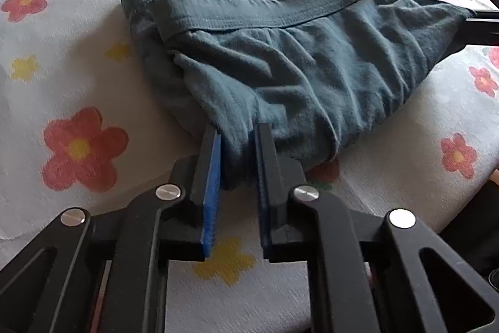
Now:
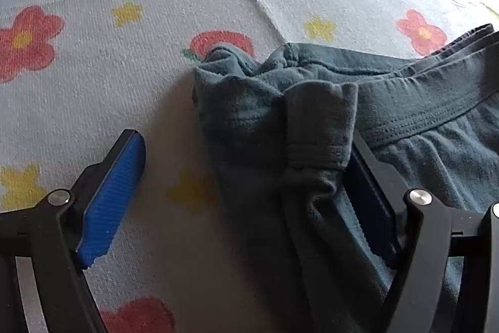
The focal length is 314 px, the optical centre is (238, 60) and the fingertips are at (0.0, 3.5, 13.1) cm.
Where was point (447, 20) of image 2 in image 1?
out of view
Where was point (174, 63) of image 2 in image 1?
out of view
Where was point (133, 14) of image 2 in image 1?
out of view
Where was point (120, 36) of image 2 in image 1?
out of view
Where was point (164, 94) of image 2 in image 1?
[110, 12]
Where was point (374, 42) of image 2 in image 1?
out of view
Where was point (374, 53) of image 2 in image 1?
out of view
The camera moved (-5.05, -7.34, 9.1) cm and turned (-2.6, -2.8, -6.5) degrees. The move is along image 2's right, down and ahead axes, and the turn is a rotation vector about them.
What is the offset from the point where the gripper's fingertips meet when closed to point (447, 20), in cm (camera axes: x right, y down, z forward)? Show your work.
Same point in image 1: out of view, so can't triangulate
Depth by eye ≈ 19.9 cm
Right of the camera ≈ 15.9 cm
Down from the camera ≈ -3.1 cm
Offset = (right, down, depth) - fingertips = (15.9, -3.1, 19.9) - (0.0, 3.5, 13.1) = (15.9, -6.6, 6.8) cm
Would closing now pinch that exact spot? no
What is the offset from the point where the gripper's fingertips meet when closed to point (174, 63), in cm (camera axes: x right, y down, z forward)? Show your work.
Same point in image 1: out of view, so can't triangulate
Depth by eye ≈ 14.7 cm
Right of the camera = (x - centre x) × depth / focal length = (174 - 238) × 14.7 / 314 = -3.0 cm
Down from the camera = (y - centre y) × depth / focal length = (63 - 60) × 14.7 / 314 = 0.1 cm
Offset = (right, down, depth) - fingertips = (-3.0, 0.1, 14.7) - (0.0, 3.5, 13.1) = (-3.0, -3.4, 1.6) cm
Would closing now pinch that exact spot? no
